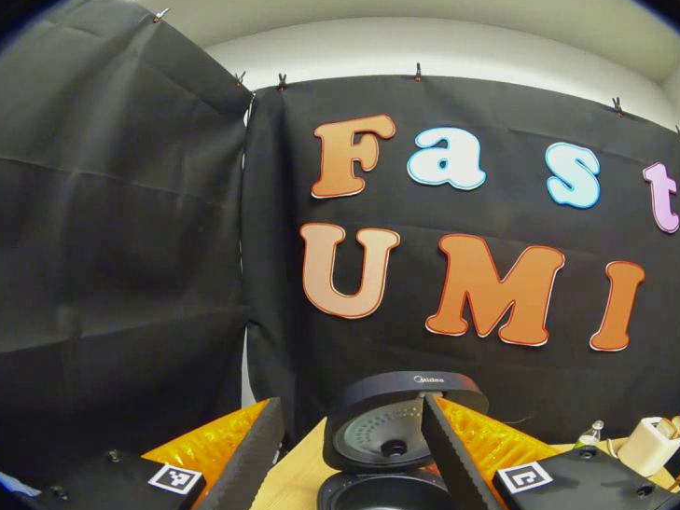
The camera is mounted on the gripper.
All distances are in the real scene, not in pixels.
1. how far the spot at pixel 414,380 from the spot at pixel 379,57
About 1226 millimeters.
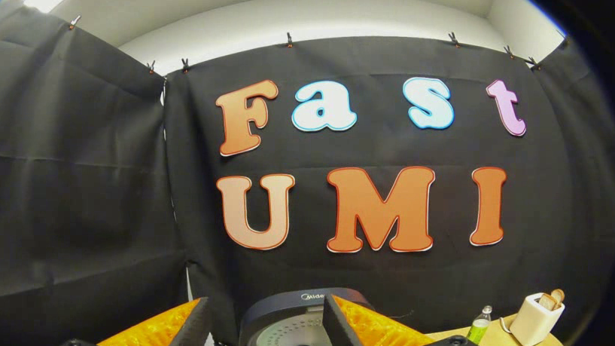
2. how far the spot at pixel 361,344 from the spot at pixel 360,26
About 1195 millimeters.
